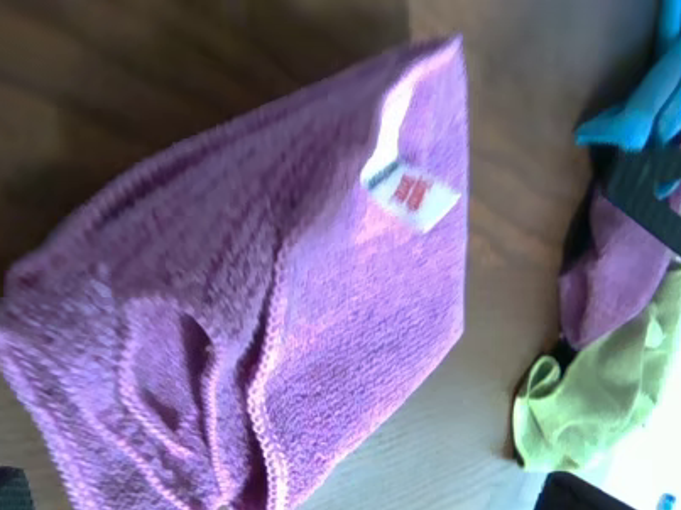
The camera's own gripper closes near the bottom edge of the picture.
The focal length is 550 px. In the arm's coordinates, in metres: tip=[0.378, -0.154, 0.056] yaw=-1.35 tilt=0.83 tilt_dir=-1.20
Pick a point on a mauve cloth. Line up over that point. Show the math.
Mauve cloth: at (227, 318)
Spot straight below the gripper: (136, 413)
Error right in the image: about 0.006 m
Error up in the image: about 0.026 m
Image right, in the arm's axes = (cos(yaw), sin(yaw)) = (cos(-1.35), sin(-1.35)) = (0.219, -0.976)
Image up, in the arm's axes = (-sin(yaw), cos(yaw)) = (0.976, 0.219)
Move = error right * image right + error up * image up = 0.006 * (0.219, -0.976) + 0.026 * (0.976, 0.219) = (0.027, 0.000) m
Target = tip + move = (0.378, -0.154) + (0.027, 0.000) = (0.405, -0.154) m
Length of the move = sqrt(0.027^2 + 0.000^2) = 0.027 m
Lined up before the move (within 0.02 m)? 0.027 >= 0.02, so no
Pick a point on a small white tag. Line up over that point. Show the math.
Small white tag: at (414, 196)
Spot straight below the gripper: (136, 413)
Error right in the image: about 0.070 m
Error up in the image: about 0.043 m
Image right, in the arm's axes = (cos(yaw), sin(yaw)) = (cos(-1.35), sin(-1.35)) = (0.219, -0.976)
Image up, in the arm's axes = (-sin(yaw), cos(yaw)) = (0.976, 0.219)
Move = error right * image right + error up * image up = 0.070 * (0.219, -0.976) + 0.043 * (0.976, 0.219) = (0.057, -0.059) m
Target = tip + move = (0.378, -0.154) + (0.057, -0.059) = (0.435, -0.213) m
Length of the move = sqrt(0.057^2 + (-0.059)^2) = 0.082 m
Lined up before the move (within 0.02 m)? 0.082 >= 0.02, so no
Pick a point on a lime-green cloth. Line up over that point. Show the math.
Lime-green cloth: at (583, 406)
Spot straight below the gripper: (136, 413)
Error right in the image: about 0.375 m
Error up in the image: about -0.149 m
Image right, in the arm's axes = (cos(yaw), sin(yaw)) = (cos(-1.35), sin(-1.35)) = (0.219, -0.976)
Image up, in the arm's axes = (-sin(yaw), cos(yaw)) = (0.976, 0.219)
Move = error right * image right + error up * image up = 0.375 * (0.219, -0.976) + (-0.149) * (0.976, 0.219) = (-0.063, -0.399) m
Target = tip + move = (0.378, -0.154) + (-0.063, -0.399) = (0.315, -0.553) m
Length of the move = sqrt((-0.063)^2 + (-0.399)^2) = 0.404 m
Lined up before the move (within 0.02 m)? 0.404 >= 0.02, so no
